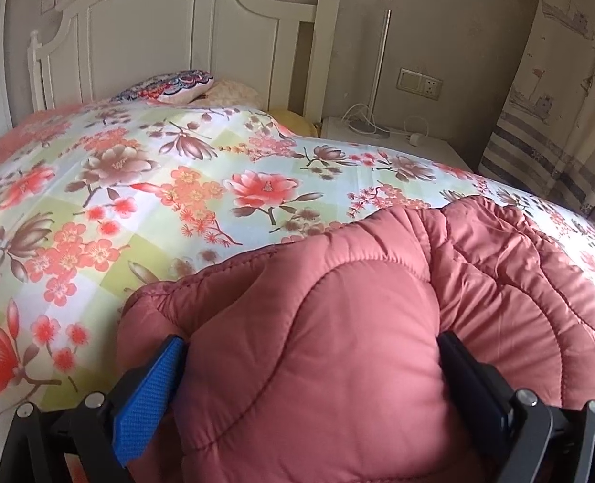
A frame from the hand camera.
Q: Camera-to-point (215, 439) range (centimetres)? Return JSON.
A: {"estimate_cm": 7.4}
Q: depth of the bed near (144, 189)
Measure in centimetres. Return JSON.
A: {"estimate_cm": 25.2}
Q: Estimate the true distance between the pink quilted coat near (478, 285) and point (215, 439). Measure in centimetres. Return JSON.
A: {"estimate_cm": 12.9}
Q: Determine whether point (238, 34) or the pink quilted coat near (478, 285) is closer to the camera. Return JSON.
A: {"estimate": "pink quilted coat near (478, 285)"}
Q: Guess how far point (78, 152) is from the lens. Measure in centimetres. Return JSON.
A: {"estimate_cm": 26.5}
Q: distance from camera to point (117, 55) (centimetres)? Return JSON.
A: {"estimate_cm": 90.9}
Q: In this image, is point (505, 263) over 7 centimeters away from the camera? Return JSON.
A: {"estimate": true}
